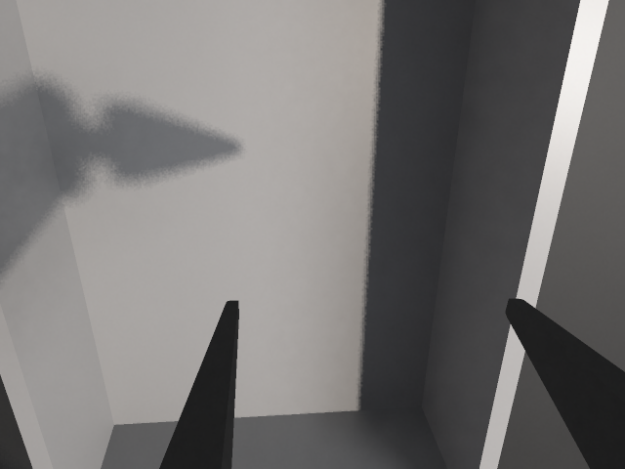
Prompt: How far off is the bin at (x=259, y=197) from whoever took this picture? (in metres) Digits only.
Response: 0.229

Prompt: how far away is the point at (x=382, y=210) from the camera in this shot
(in metres) Digits only.
Response: 0.239

Prompt: The point at (x=169, y=59) — depth? (in metres) Digits only.
Response: 0.198

Prompt: Checking: how far is the point at (x=15, y=331) from my camera right now? (in metres) Digits only.
Response: 0.170

Prompt: how far away is the point at (x=105, y=63) from the camera in this shot
(in metres) Digits only.
Response: 0.196

Prompt: What's the z-distance of the point at (x=602, y=106) from the camera? (in metres) Digits only.
Response: 0.233

Prompt: Depth to the point at (x=153, y=111), please. (in metres) Digits only.
Response: 0.207

Prompt: What's the depth to the point at (x=174, y=84)? (in metres) Digits only.
Response: 0.203

